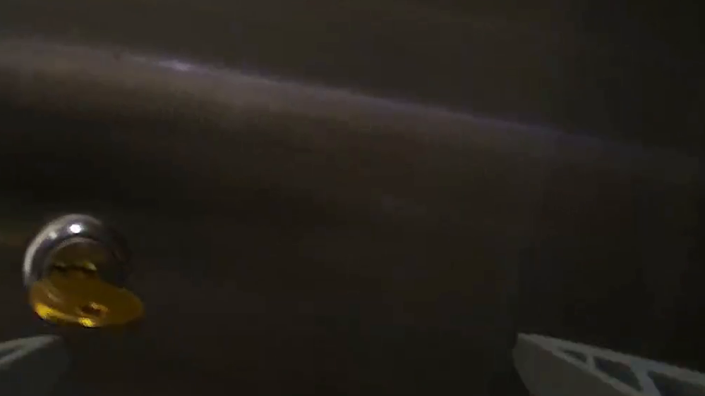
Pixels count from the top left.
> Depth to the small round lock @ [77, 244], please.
About 0.145 m
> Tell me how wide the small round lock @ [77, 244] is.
About 0.022 m
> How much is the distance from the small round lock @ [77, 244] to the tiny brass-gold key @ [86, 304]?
About 0.014 m
